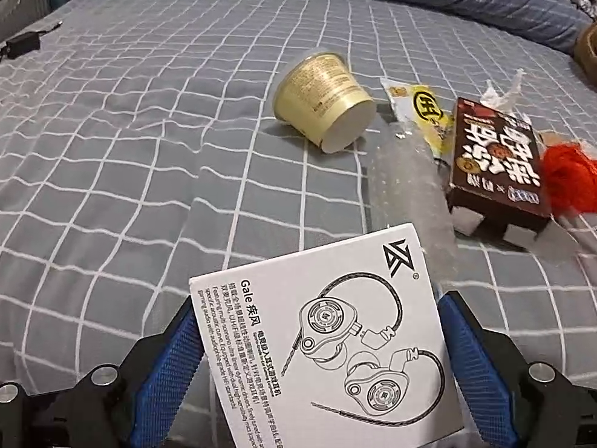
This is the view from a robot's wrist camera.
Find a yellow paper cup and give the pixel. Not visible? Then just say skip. (325,99)
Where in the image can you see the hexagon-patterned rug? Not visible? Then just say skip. skip
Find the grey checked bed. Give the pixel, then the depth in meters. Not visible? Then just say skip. (114,151), 0.304 m
